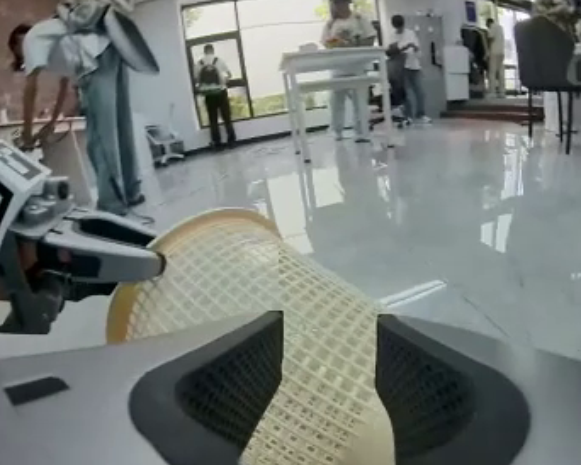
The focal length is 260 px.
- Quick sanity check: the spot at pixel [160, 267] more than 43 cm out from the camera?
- No
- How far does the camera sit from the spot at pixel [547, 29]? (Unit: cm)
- Close to 66.9 cm.
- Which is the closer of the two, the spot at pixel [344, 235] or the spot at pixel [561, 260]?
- I'd say the spot at pixel [561, 260].
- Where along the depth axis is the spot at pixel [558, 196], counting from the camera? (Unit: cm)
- It's roughly 61.3 cm from the lens.
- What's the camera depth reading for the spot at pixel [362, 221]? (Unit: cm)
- 80.1 cm, roughly.
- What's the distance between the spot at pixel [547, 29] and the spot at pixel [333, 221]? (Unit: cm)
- About 156.3 cm apart.
